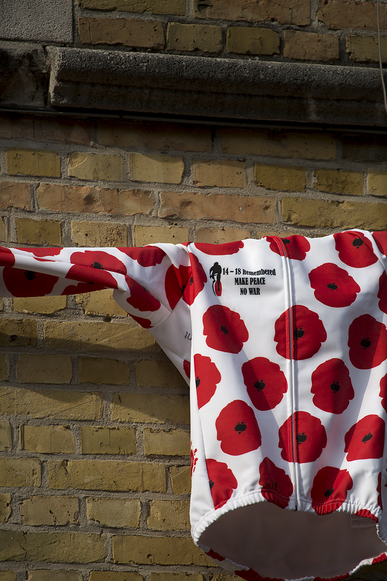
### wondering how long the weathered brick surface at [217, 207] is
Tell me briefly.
I'd put the weathered brick surface at [217, 207] at 0.20 m.

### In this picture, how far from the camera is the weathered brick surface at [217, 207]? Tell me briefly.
It's roughly 1.23 m from the lens.

